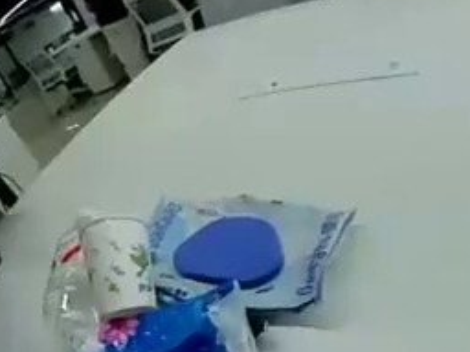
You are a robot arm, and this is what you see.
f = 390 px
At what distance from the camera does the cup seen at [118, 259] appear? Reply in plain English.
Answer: Looks like 31.0 cm.
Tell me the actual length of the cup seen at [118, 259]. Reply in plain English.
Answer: close to 8.5 cm
